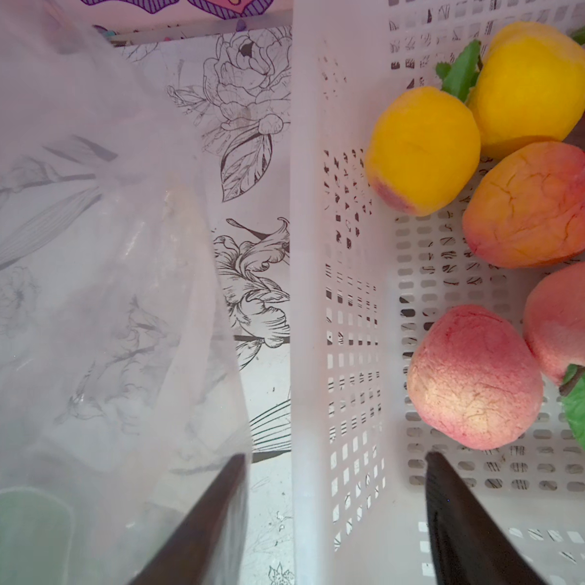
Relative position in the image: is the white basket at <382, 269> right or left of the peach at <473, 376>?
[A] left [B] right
A
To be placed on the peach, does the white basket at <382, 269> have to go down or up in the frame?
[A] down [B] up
A
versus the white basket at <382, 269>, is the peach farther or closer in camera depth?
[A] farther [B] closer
B
